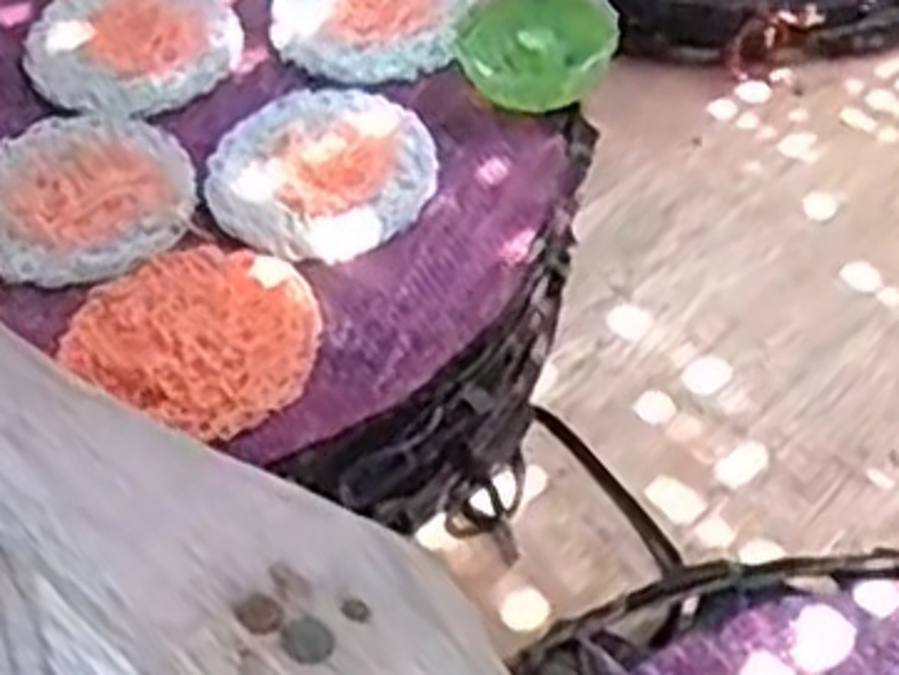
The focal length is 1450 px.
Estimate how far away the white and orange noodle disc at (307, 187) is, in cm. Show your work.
Edges: (203, 180), (439, 178)
True size: about 8.5 cm
Size in pixels = sqrt((439 - 203)^2 + (180 - 178)^2) = 236 px
Distance from the camera = focal length * true size / size in pixels = 1450 * 8.5 / 236 = 52.2 cm
